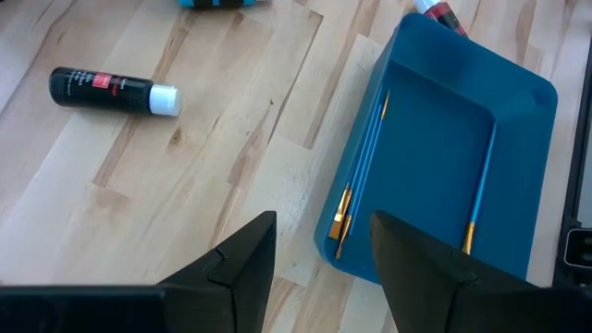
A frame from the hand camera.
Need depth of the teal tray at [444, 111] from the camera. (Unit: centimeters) 35.4
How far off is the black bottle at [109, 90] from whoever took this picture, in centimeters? 25.3
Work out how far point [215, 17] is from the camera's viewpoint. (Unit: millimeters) 318
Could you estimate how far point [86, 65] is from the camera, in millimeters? 283
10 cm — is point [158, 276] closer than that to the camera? no
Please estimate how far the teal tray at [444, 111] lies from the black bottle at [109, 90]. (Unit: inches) 13.7
